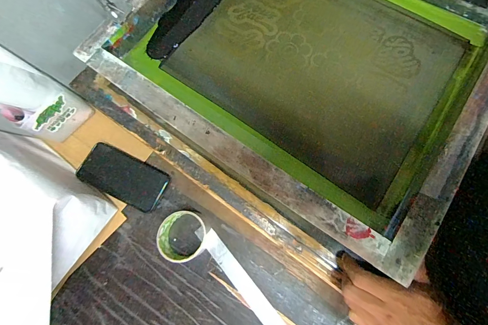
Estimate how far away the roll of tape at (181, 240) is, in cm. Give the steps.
Edges: (181, 210), (181, 263)
Real size: about 9.5 cm
Size in pixels = 263 - 210 = 53 px
Focal length: about 280 px
Depth = focal length * real size / size in pixels = 280 * 9.5 / 53 = 50.2 cm
